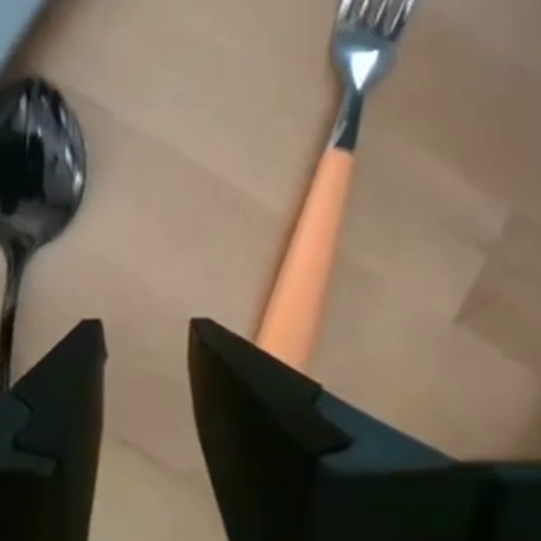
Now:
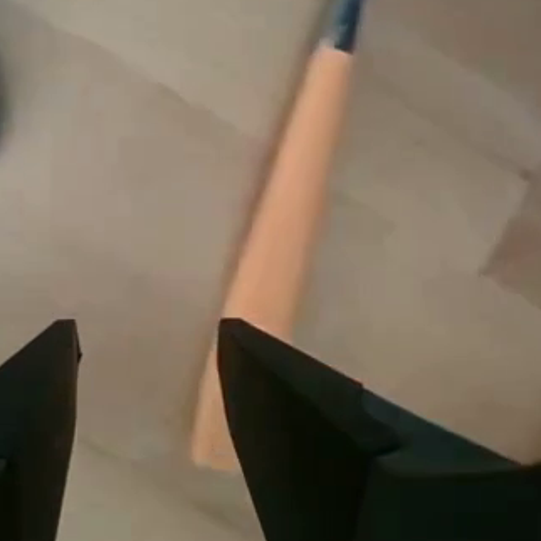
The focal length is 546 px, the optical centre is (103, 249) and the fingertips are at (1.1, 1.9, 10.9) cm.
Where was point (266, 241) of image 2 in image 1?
[290, 291]
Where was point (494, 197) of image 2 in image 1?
[461, 264]
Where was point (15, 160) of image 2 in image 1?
[95, 224]
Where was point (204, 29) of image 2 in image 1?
[242, 130]
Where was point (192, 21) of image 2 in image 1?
[233, 124]
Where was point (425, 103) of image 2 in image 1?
[409, 191]
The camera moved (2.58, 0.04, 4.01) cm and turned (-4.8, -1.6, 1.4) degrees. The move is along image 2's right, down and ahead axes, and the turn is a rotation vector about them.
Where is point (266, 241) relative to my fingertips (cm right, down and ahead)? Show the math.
Same point in image 1: (290, 291)
Lens distortion: small
With the camera's turn undone = (290, 291) rotated by (4.8, 1.6, -1.4) degrees = (307, 241)
Disparity in x = 307 − 266 = 41 px
Pixels from centre = 307 − 103 = 204 px
Depth = (focal length × move right − pixels from centre × move ahead) ÷ disparity = (546 × 2.58 − 204 × 4.01) ÷ 41 = (1408.68 − 818.04) ÷ 41 = 590.64 ÷ 41 = 14.4 cm
Right of the camera = (x − centre x) × depth ÷ focal length = (266 − 103) × 14.4 ÷ 546 = 4.3 cm
Down from the camera = (y − centre y) × depth ÷ focal length = (241 − 249) × 14.4 ÷ 546 = -0.2 cm
Offset = (right, down, depth) − fingertips = (4.3, -0.2, 14.4) − (1.1, 1.9, 10.9) = (3.2, -2.1, 3.5) cm
Would the fingertips close on that exact spot? no
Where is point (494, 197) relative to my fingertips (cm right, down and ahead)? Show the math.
Same point in image 1: (461, 264)
Lens distortion: small, but the point shifts too little to triangulate reliably
Estimated depth ≈ 14.5 cm
Right of the camera ≈ 10.6 cm
Down from the camera ≈ -1.4 cm
Offset = (right, down, depth) − fingertips = (10.6, -1.4, 14.5) − (1.1, 1.9, 10.9) = (9.5, -3.3, 3.6) cm
Would the fingertips close on that exact spot? no
